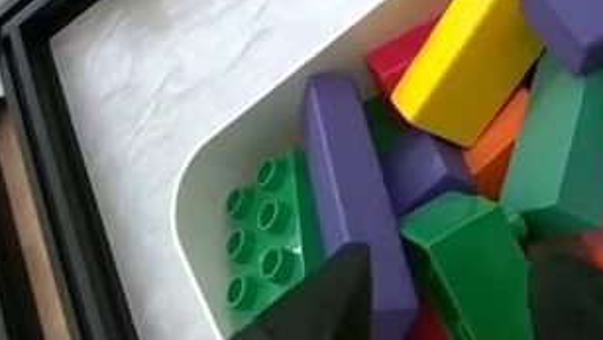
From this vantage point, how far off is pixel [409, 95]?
17.2 cm
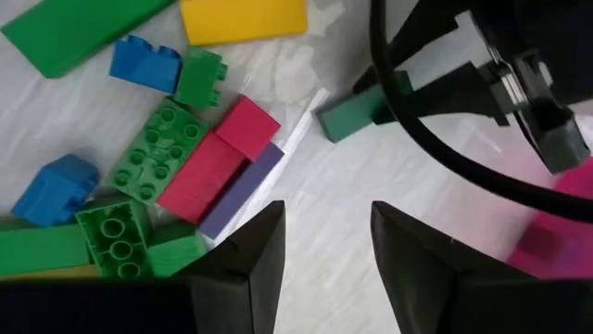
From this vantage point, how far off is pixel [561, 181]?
30.5 cm
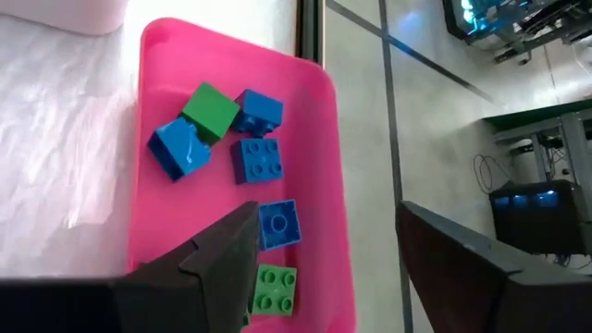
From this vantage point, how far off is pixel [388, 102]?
182.3 cm
